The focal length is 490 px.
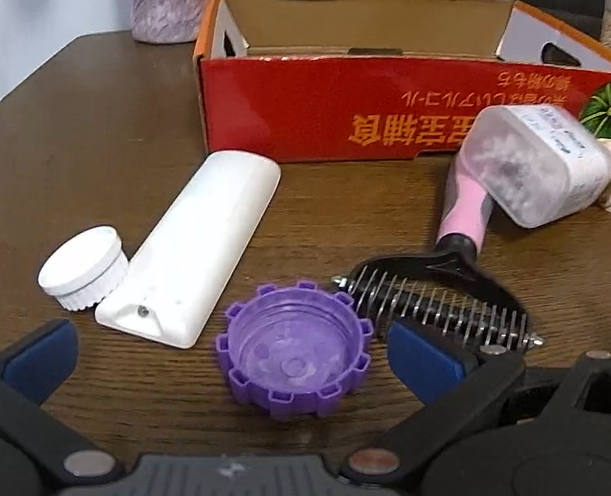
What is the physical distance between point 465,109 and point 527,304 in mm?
134

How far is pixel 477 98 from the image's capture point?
283 mm

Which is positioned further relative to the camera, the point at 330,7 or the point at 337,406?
the point at 330,7

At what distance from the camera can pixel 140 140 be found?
12.79 inches

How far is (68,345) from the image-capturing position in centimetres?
12.0

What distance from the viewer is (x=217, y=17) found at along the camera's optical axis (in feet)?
1.157

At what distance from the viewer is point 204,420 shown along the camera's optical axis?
0.542ft

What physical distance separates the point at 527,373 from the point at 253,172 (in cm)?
19.3

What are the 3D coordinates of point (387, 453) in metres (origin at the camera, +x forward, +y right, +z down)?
(0.067, 0.013, 0.031)

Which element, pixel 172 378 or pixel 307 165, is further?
pixel 307 165

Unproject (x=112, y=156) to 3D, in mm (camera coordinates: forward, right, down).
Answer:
(306, -130, -61)

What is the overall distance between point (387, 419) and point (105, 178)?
0.733ft

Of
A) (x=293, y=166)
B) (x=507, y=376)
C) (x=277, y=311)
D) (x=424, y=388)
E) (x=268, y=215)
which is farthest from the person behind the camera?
(x=293, y=166)

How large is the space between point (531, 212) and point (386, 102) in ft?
0.354

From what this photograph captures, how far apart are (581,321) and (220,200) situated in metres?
0.188

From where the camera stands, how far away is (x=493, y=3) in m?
0.456

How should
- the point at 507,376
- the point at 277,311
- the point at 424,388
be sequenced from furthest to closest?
1. the point at 277,311
2. the point at 424,388
3. the point at 507,376

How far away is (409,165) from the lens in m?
0.305

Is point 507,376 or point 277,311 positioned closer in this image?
point 507,376

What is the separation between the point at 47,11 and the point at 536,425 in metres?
0.737

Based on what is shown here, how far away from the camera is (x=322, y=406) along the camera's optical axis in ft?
0.496

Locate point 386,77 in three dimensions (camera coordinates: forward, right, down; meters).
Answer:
(0.266, 0.049, -0.097)

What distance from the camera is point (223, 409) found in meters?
0.170
